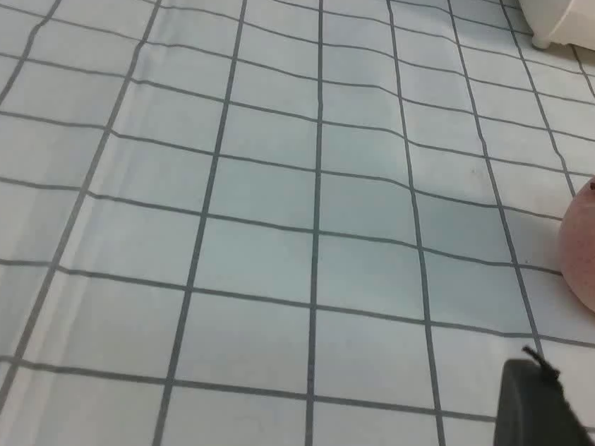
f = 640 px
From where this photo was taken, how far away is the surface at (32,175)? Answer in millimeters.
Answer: Approximately 257 mm.
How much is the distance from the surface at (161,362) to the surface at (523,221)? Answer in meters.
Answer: Approximately 0.194 m.
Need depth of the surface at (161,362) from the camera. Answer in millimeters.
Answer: Approximately 211 mm.
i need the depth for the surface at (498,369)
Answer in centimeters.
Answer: Approximately 24.2 cm.
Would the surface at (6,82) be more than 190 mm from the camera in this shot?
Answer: Yes.
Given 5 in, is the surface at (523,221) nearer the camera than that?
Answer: No.
